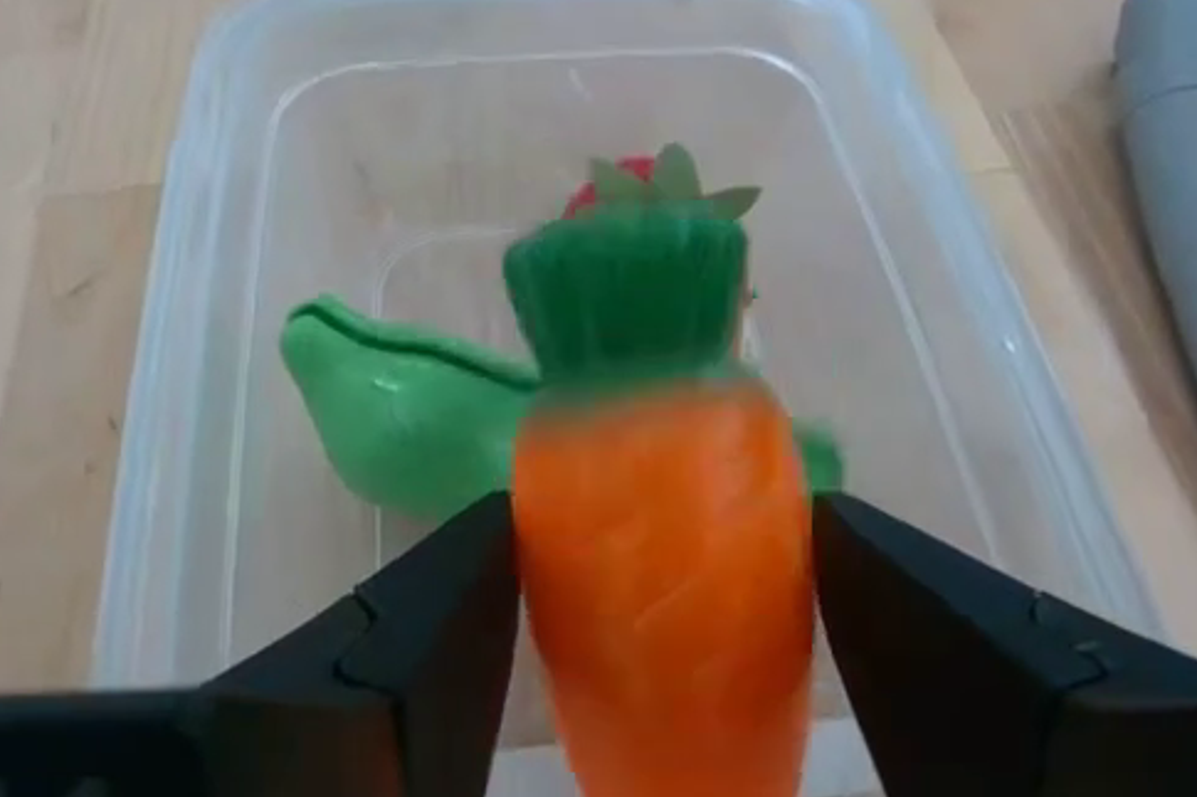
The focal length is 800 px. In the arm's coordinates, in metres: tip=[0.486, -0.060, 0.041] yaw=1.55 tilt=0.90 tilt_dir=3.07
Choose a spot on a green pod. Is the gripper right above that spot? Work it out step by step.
Green pod: at (386, 400)
Spot straight below the gripper: (674, 534)
Error right in the image ≈ -0.043 m
Error up in the image ≈ 0.023 m
Image right, in the arm's axes = (cos(yaw), sin(yaw)) = (cos(1.55), sin(1.55)) = (0.021, 1.000)
Image up, in the arm's axes = (-sin(yaw), cos(yaw)) = (-1.000, 0.021)
Move = error right · image right + error up · image up = -0.043 · (0.021, 1.000) + 0.023 · (-1.000, 0.021) = (-0.024, -0.043) m
Goal = tip + move = (0.486, -0.060) + (-0.024, -0.043) = (0.462, -0.103) m
Distance to move = √((-0.024)² + (-0.043)²) = 0.049 m
Lined up (within 0.02 m)? 0.049 ≥ 0.02, so no
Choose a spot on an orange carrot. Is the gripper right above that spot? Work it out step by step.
Orange carrot: at (665, 573)
Spot straight below the gripper: (674, 534)
Error right in the image ≈ -0.004 m
Error up in the image ≈ -0.011 m
Image right, in the arm's axes = (cos(yaw), sin(yaw)) = (cos(1.55), sin(1.55)) = (0.021, 1.000)
Image up, in the arm's axes = (-sin(yaw), cos(yaw)) = (-1.000, 0.021)
Move = error right · image right + error up · image up = -0.004 · (0.021, 1.000) + (-0.011) · (-1.000, 0.021) = (0.011, -0.004) m
Goal = tip + move = (0.486, -0.060) + (0.011, -0.004) = (0.497, -0.064) m
Distance to move = √(0.011² + (-0.004)²) = 0.012 m
Lined up (within 0.02 m)? 0.012 < 0.02, so yes
